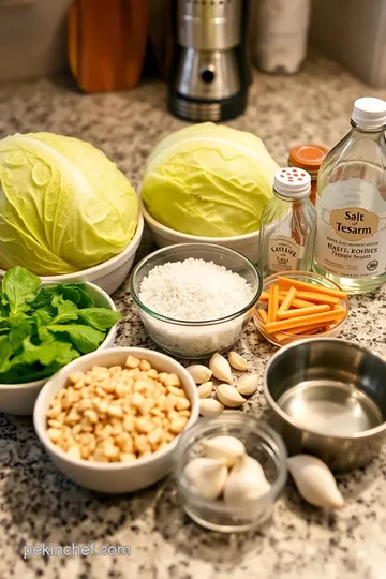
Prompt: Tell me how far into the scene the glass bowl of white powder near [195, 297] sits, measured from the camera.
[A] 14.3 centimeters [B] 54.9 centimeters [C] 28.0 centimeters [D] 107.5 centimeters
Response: D

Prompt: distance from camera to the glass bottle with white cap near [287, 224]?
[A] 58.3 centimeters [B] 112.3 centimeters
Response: B

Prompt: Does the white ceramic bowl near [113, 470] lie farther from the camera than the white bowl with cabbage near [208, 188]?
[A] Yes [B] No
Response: B

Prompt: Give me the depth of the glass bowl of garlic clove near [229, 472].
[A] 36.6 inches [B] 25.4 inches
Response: A

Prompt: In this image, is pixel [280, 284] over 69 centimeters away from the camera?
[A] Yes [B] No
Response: A

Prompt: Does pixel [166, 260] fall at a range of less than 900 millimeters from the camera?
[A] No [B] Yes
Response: A

